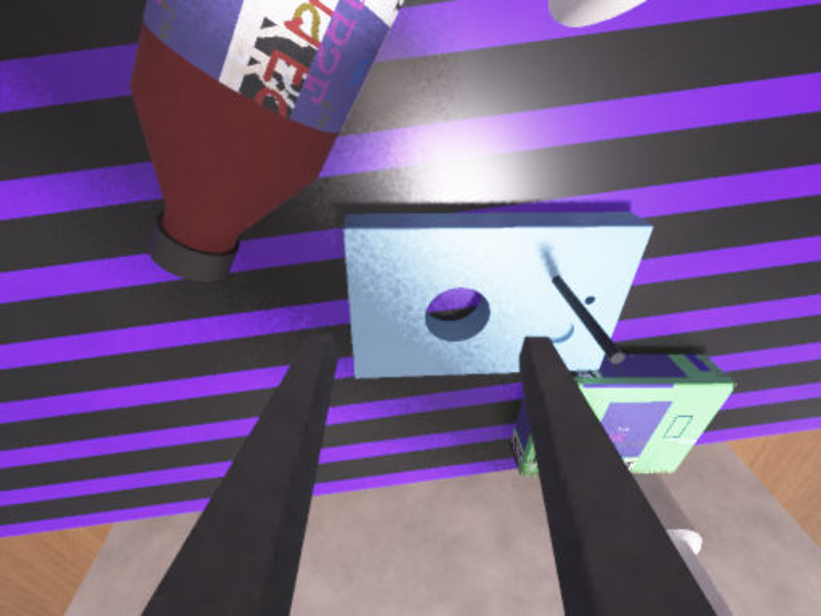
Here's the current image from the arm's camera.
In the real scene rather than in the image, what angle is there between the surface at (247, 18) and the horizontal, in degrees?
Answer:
Approx. 1°.
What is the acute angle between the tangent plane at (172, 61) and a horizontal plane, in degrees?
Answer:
Approx. 27°.
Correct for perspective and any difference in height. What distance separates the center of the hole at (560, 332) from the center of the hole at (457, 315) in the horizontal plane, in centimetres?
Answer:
Approx. 6 cm.
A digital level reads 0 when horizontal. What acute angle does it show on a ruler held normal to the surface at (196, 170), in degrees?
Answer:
Approx. 64°.
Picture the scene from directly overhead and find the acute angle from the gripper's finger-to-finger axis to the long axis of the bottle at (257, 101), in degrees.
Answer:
Approx. 57°.
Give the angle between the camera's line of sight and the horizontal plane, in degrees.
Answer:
Approx. 56°.
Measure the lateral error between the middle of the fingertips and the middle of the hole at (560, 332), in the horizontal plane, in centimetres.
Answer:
Approx. 11 cm.
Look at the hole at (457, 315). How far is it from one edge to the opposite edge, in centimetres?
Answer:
Approx. 3 cm.
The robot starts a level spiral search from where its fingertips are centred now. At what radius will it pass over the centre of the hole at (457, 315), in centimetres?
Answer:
Approx. 6 cm.
